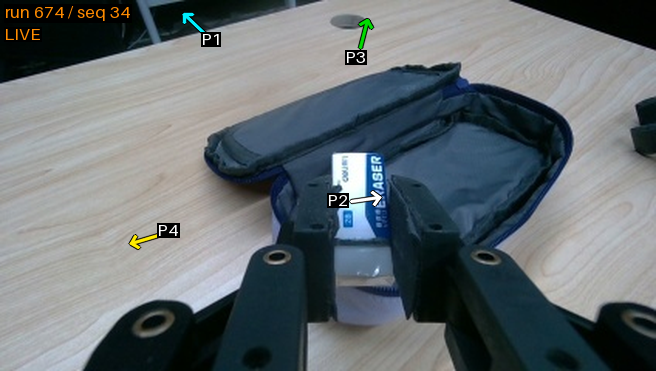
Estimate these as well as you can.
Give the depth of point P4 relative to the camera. 0.225 metres
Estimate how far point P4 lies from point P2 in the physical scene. 0.194 metres
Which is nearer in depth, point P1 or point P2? point P2
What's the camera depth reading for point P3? 0.467 metres
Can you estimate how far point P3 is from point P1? 1.582 metres
